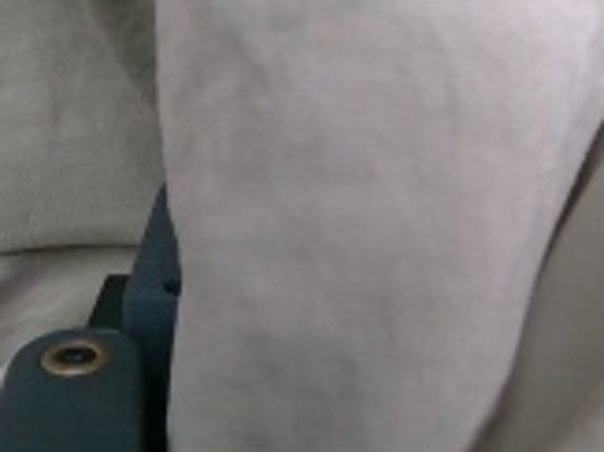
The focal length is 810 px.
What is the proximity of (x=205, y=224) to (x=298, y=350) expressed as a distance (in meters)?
0.014

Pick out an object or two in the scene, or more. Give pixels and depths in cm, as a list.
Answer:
- beige garment (394, 164): 6.7 cm

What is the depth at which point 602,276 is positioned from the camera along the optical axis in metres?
0.077

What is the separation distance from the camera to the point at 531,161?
0.225 ft

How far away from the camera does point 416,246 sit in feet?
0.218

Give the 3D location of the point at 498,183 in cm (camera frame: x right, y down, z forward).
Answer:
(1.6, -0.4, 6.8)

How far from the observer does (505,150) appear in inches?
2.67

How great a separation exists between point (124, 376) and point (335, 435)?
0.070 ft

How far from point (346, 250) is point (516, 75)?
0.021 metres

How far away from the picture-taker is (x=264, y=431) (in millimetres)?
68

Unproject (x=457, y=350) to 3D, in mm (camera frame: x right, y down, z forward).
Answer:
(13, 10, 66)

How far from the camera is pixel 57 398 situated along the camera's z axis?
7.1 cm

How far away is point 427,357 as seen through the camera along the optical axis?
0.066 metres

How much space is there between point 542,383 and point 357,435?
0.019 m

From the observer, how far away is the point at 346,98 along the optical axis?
0.067 meters
